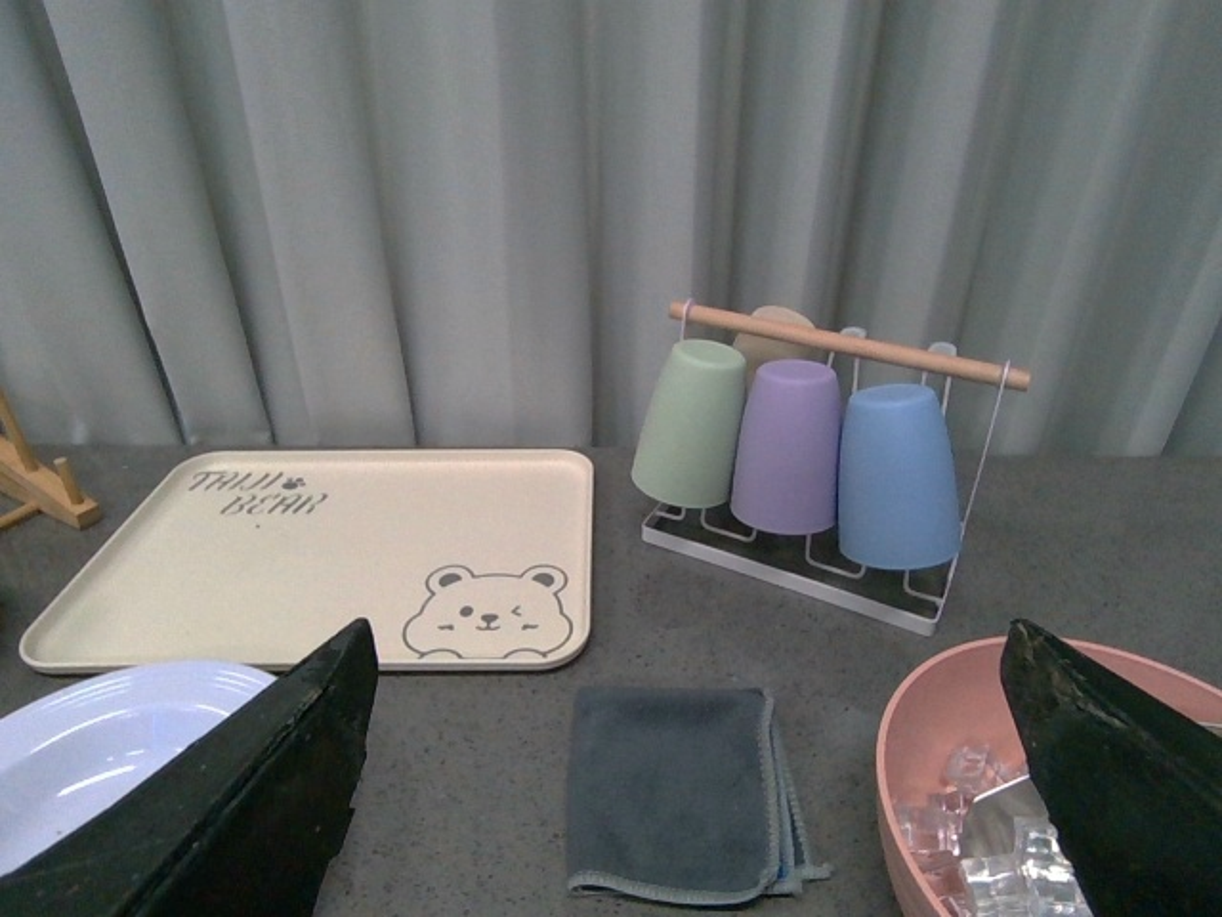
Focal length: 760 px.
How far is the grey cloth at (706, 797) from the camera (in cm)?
40.1
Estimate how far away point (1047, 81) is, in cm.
61.4
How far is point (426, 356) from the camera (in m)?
0.714
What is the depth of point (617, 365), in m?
0.736
